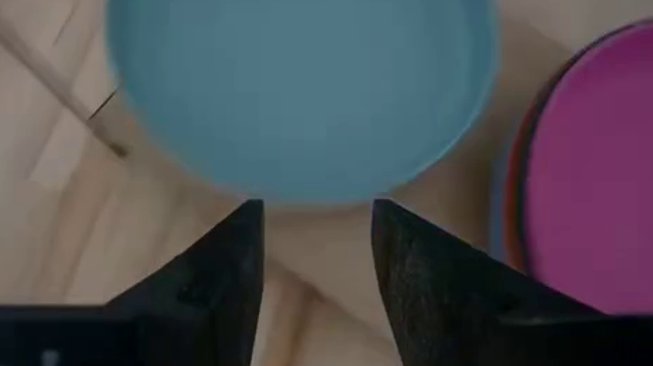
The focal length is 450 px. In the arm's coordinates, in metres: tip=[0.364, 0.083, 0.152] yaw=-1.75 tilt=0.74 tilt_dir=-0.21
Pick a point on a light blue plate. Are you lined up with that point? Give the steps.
Light blue plate: pixel (304, 38)
Spot straight below the gripper: (301, 276)
Gap right in the image ~ 0.003 m
Gap up in the image ~ 0.120 m
Image right, in the arm's axes = (cos(yaw), sin(yaw)) = (cos(-1.75), sin(-1.75)) = (-0.178, -0.984)
Image up, in the arm's axes = (-sin(yaw), cos(yaw)) = (0.984, -0.178)
Move = gap right * image right + gap up * image up = 0.003 * (-0.178, -0.984) + 0.120 * (0.984, -0.178) = (0.118, -0.024) m
Target = tip + move = (0.364, 0.083) + (0.118, -0.024) = (0.482, 0.059) m
Length of the move = sqrt(0.118**2 + (-0.024)**2) = 0.120 m
Lined up (within 0.02 m)? 0.120 >= 0.02, so no
